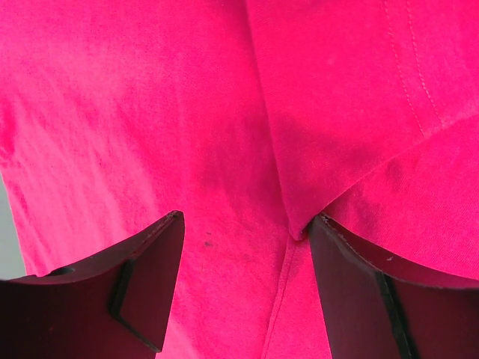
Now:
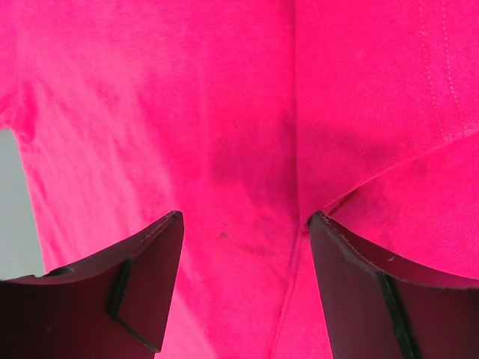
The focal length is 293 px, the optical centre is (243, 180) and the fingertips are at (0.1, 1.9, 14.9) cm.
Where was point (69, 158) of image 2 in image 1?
[51, 172]
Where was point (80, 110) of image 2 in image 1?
[59, 123]
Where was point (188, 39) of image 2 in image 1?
[164, 51]
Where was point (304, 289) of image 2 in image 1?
[293, 297]
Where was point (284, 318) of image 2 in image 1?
[272, 327]
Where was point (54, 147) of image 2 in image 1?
[34, 162]
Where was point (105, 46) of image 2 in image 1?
[83, 60]
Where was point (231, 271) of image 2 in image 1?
[217, 281]
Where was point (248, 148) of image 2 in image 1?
[228, 157]
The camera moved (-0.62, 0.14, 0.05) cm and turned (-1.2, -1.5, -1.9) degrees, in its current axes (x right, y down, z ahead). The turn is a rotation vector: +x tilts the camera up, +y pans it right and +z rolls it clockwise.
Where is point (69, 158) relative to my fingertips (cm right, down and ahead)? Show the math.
In image 1: (51, 172)
Lens distortion: small
Without the rotation = (51, 172) rotated by (1.2, 1.5, 1.9) degrees = (62, 160)
Disparity in x = 62 - 69 = -7 px, too small to triangulate
Depth by eye ≈ 22.1 cm
Right of the camera = (x - centre x) · depth / focal length = (69 - 243) · 22.1 / 293 = -13.1 cm
Down from the camera = (y - centre y) · depth / focal length = (158 - 180) · 22.1 / 293 = -1.7 cm
From the fingertips = (right, down, depth) - fingertips = (-13.1, -1.7, 22.1) - (0.1, 1.9, 14.9) = (-13.2, -3.6, 7.2) cm
Would closing now pinch that exact spot? no
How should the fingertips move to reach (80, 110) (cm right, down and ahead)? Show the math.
In image 1: (59, 123)
Lens distortion: small
Without the rotation = (59, 123) rotated by (1.2, 1.5, 1.9) degrees = (71, 112)
Disparity in x = 71 - 80 = -9 px, too small to triangulate
Depth by eye ≈ 20.1 cm
Right of the camera = (x - centre x) · depth / focal length = (80 - 243) · 20.1 / 293 = -11.2 cm
Down from the camera = (y - centre y) · depth / focal length = (110 - 180) · 20.1 / 293 = -4.8 cm
From the fingertips = (right, down, depth) - fingertips = (-11.2, -4.8, 20.1) - (0.1, 1.9, 14.9) = (-11.3, -6.7, 5.2) cm
Would closing now pinch that exact spot? no
